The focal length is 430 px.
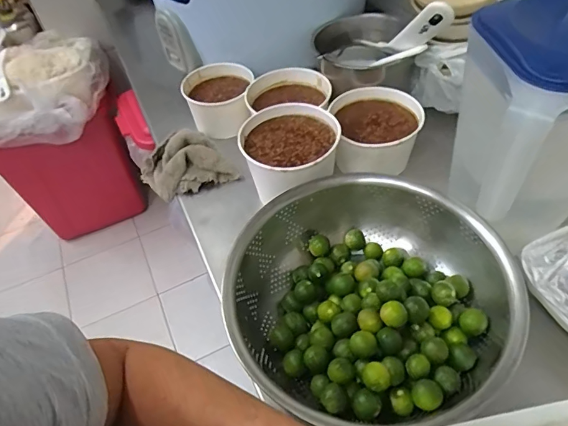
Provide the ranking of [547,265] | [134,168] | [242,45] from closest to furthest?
[547,265]
[242,45]
[134,168]

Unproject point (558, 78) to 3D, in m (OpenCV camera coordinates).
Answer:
(0.222, -0.109, 0.348)

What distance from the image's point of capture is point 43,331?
295mm

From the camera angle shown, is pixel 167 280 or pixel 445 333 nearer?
pixel 445 333

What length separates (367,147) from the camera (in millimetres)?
598

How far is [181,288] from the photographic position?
1.651m

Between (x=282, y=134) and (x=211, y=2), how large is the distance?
1.120ft

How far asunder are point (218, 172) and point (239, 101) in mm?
132

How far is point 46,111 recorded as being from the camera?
1.328 m

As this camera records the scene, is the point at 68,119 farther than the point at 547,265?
Yes

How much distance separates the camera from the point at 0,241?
2.000 meters

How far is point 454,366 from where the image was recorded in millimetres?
426

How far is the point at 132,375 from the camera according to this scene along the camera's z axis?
327mm

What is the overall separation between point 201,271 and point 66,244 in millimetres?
664

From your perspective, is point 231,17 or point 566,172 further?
point 231,17

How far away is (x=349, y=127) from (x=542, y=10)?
29.6cm

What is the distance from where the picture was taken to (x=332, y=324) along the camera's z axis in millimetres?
466

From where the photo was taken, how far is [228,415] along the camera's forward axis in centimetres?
30.9

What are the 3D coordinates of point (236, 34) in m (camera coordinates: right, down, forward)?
(-0.104, -0.394, 0.949)

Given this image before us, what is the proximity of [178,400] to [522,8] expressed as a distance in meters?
0.452

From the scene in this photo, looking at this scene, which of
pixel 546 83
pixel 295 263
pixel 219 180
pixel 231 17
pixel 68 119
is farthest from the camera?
pixel 68 119

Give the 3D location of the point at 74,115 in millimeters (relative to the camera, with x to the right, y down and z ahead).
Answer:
(-660, -306, 1360)

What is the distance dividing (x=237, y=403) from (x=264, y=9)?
784 millimetres
